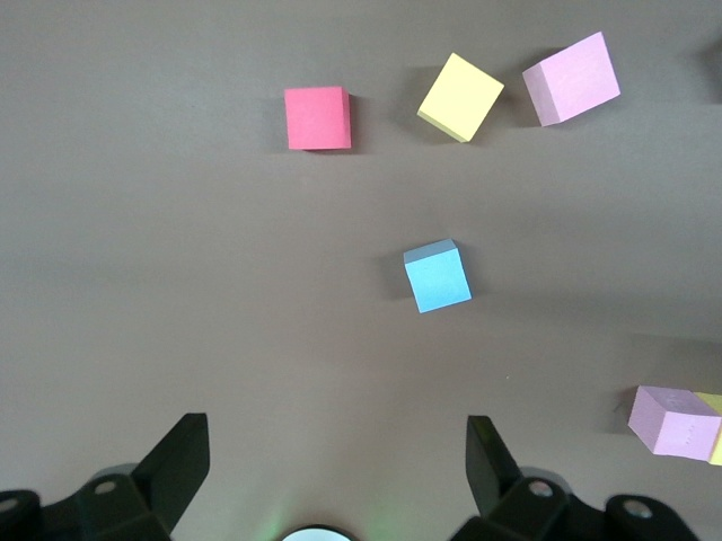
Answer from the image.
If you crop this photo from the top edge downward, is the pink block at column 575, row 79 the last of the two to be cut away, compared with the blue block at column 434, row 269? -> no
To swap the pink block at column 575, row 79 and the yellow block at column 463, row 95, which way should someone at the camera slide the yellow block at column 463, row 95, left or right? -> right
With the least rotation, the arm should get the pink block at column 575, row 79 off the edge of the image. Should the camera yaw right or left? -> left
